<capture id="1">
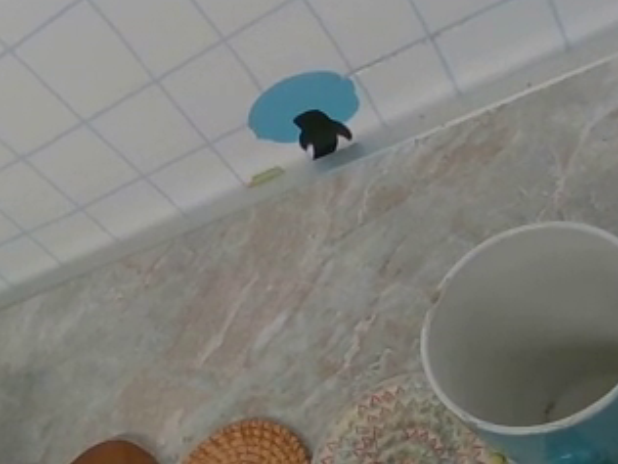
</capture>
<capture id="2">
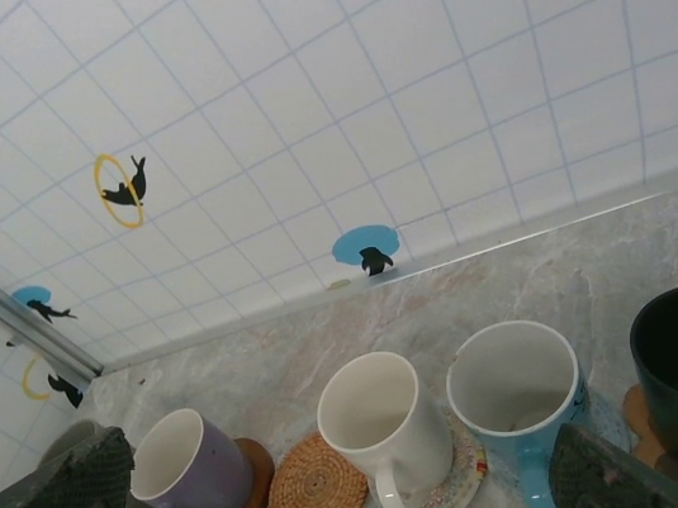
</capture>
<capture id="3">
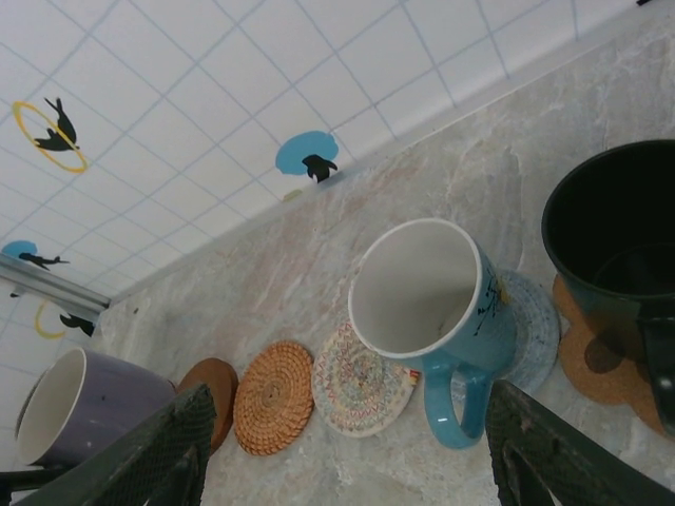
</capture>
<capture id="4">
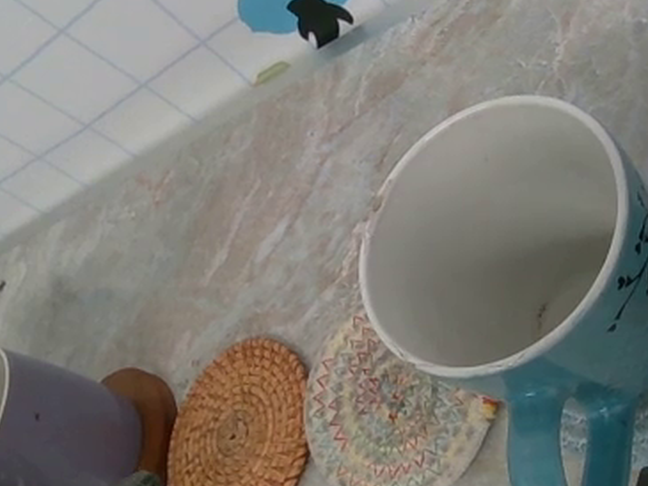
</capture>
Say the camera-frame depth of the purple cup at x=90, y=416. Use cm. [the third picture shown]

29.7 cm.

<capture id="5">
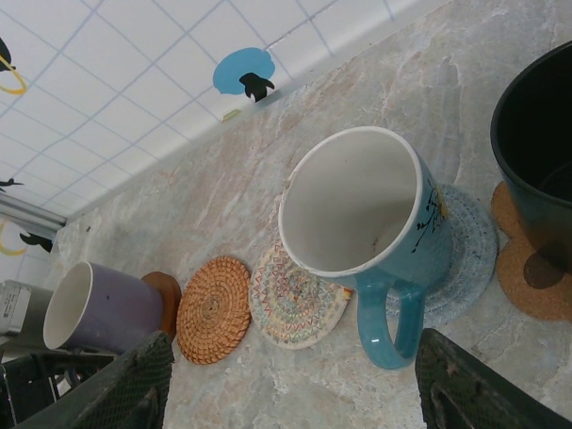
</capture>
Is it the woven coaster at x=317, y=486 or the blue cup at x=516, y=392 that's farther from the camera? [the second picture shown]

The woven coaster.

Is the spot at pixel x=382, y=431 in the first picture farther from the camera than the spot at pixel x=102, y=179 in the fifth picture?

Nope.

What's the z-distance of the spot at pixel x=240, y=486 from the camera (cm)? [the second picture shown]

45.7 cm.

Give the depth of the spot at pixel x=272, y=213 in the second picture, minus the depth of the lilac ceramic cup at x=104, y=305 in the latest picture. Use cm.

27.1 cm.

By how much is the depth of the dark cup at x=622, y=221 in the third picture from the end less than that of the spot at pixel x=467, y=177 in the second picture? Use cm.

32.6 cm.

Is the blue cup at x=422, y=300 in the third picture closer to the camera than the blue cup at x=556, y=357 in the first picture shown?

Yep.

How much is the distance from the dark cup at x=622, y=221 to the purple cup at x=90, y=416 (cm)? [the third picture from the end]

37.5 cm.

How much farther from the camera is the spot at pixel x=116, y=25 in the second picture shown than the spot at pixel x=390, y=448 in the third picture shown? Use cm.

18.2 cm.

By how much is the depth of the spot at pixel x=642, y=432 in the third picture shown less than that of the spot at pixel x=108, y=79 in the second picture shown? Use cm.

30.1 cm.

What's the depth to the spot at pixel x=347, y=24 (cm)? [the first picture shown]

52.7 cm.

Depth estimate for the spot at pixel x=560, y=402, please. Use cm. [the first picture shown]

35.1 cm.

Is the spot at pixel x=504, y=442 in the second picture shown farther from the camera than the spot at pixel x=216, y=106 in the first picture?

Nope.

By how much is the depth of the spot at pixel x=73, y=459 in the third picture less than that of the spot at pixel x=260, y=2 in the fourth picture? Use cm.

19.7 cm.

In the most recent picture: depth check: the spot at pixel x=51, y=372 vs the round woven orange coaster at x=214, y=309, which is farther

The round woven orange coaster at x=214, y=309.

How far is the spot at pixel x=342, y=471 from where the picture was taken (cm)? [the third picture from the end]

31.8 cm.

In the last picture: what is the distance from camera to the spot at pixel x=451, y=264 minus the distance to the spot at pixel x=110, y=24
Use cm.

-17.8 cm.

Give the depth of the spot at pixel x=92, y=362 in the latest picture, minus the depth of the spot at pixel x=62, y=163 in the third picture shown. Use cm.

-20.7 cm.

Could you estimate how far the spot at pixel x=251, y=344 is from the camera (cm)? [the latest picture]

32.6 cm.

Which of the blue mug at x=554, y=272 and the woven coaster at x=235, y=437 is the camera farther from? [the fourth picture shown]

The woven coaster.

